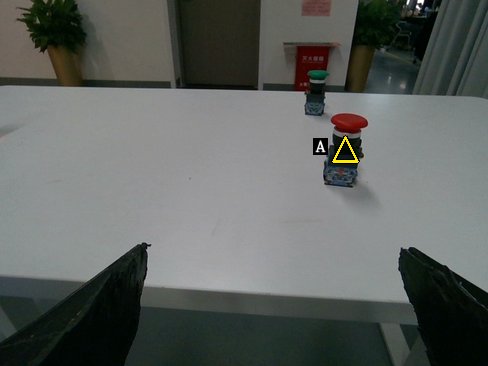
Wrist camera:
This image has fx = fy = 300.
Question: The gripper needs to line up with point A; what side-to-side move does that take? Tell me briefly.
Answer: 0.098 m right.

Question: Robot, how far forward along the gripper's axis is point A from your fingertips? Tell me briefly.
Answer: Roughly 0.223 m ahead of the tips.

